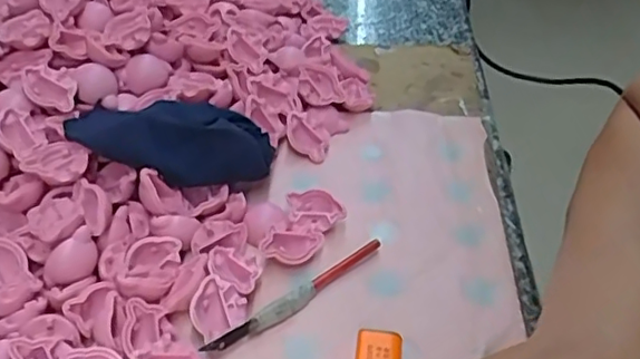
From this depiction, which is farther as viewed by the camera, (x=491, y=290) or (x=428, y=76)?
(x=428, y=76)

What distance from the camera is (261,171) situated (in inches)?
15.88

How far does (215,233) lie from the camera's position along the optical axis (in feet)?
1.218

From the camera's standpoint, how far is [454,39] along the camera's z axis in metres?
0.556

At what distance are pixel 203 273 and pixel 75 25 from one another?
193mm

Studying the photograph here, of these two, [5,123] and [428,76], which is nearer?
[5,123]

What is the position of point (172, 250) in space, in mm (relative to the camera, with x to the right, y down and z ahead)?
(-82, 39, 363)

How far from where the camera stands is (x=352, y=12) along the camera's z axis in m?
0.600

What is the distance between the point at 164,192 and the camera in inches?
14.97

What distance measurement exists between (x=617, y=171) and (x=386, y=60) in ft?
0.745

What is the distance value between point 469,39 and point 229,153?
0.267 metres

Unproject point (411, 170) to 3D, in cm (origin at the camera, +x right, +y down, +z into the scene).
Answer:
(6.2, -0.6, 43.9)

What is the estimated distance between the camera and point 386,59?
531mm

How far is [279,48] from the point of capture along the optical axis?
0.492 metres

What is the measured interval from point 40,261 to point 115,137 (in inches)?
3.05

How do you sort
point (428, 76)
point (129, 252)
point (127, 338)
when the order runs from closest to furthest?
1. point (127, 338)
2. point (129, 252)
3. point (428, 76)

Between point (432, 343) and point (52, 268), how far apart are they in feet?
0.660

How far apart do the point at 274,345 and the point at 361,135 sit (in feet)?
0.577

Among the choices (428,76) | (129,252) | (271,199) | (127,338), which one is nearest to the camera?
(127,338)

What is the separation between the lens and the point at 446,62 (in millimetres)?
524

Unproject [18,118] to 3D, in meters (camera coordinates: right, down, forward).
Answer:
(-0.175, -0.035, 0.381)

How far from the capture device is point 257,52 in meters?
0.464

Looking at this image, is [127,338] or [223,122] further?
[223,122]
